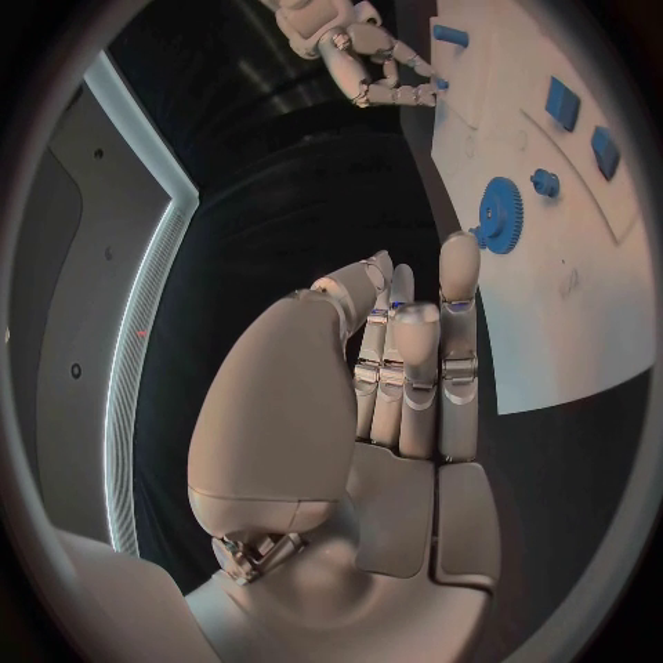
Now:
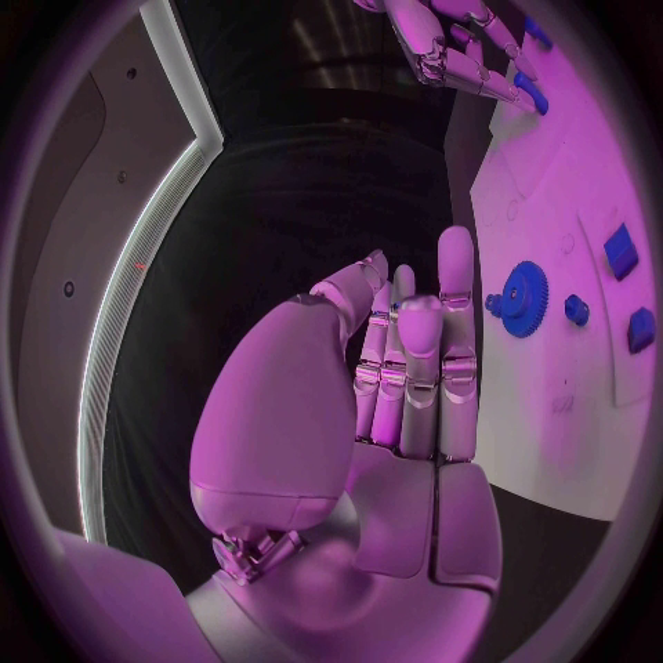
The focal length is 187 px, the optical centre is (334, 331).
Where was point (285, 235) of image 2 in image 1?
[273, 262]
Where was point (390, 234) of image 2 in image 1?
[371, 227]
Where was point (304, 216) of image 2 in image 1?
[287, 238]
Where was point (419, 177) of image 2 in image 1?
[387, 165]
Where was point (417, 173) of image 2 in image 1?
[384, 162]
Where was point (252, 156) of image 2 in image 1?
[227, 200]
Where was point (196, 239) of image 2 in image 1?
[191, 293]
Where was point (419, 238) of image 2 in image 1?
[399, 221]
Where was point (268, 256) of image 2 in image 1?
[261, 286]
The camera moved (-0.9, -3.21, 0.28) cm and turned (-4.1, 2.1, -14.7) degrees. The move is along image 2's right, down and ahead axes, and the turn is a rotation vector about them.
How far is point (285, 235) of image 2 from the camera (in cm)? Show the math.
In image 1: (273, 262)
Lens distortion: too large to triangulate
Depth by eye ≈ 71.6 cm
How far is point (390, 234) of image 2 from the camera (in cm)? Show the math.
In image 1: (371, 227)
Lens distortion: too large to triangulate
Depth by eye ≈ 66.0 cm
